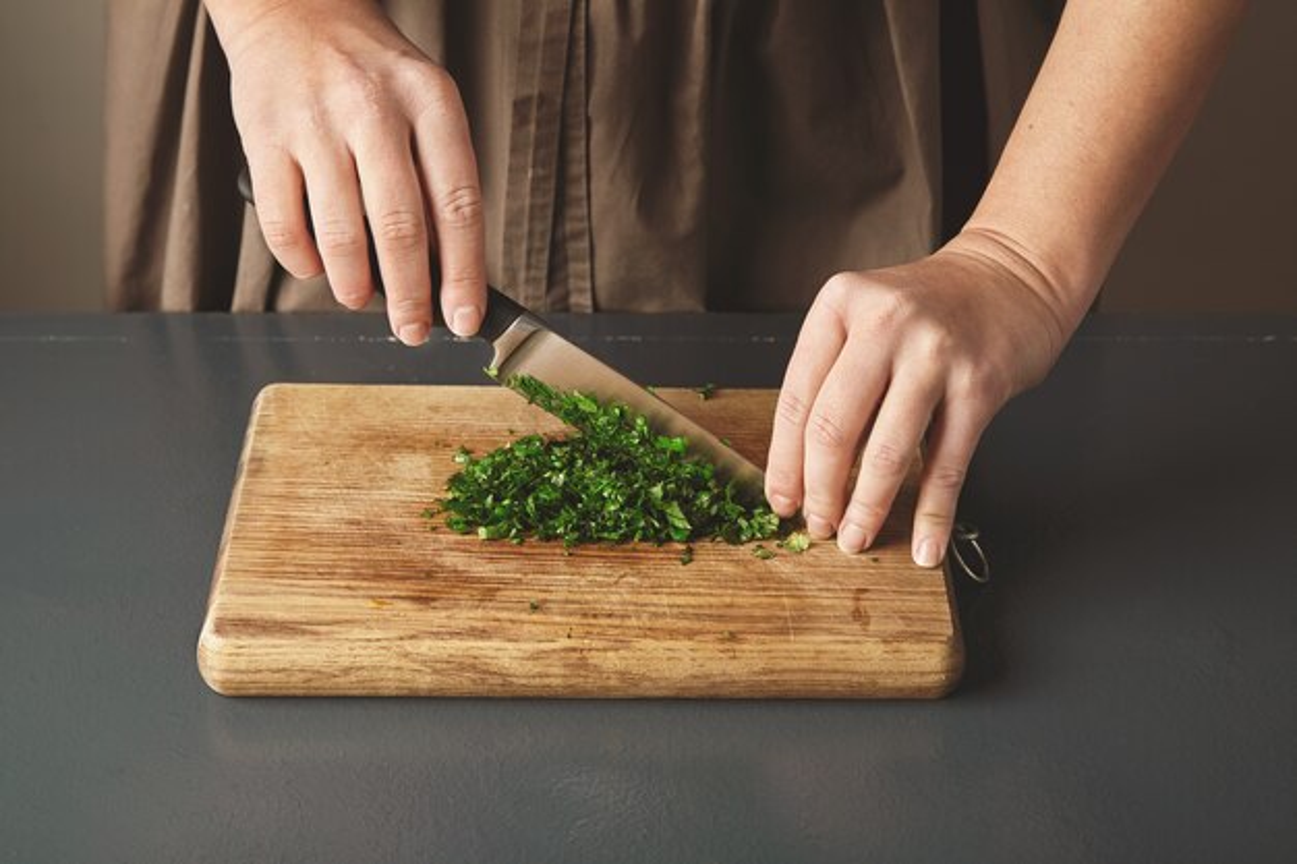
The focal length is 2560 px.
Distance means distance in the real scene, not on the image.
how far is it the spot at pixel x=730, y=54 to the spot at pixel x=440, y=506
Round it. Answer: ~29 cm
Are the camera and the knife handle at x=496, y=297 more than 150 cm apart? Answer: no
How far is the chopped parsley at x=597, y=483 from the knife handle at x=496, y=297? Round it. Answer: ~9 cm
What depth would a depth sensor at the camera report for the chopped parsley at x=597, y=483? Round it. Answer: ~105 cm
